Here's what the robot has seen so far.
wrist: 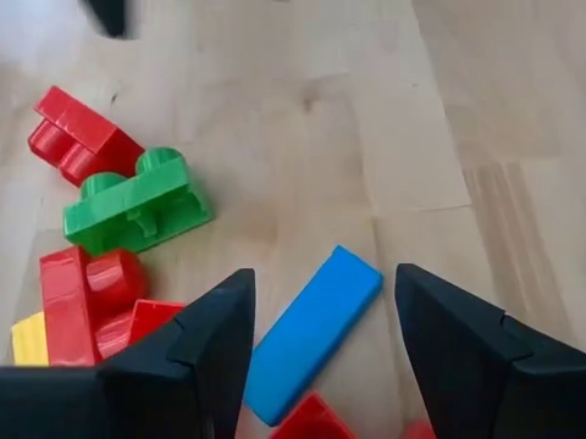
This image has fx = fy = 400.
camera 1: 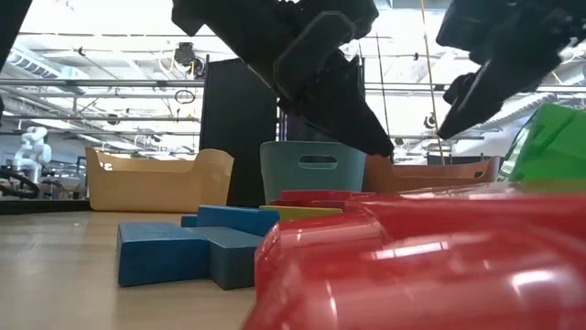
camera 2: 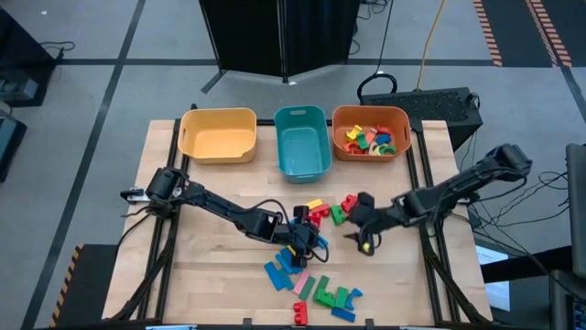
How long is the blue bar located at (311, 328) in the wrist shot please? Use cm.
7
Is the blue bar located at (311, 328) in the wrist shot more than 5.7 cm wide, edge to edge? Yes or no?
no
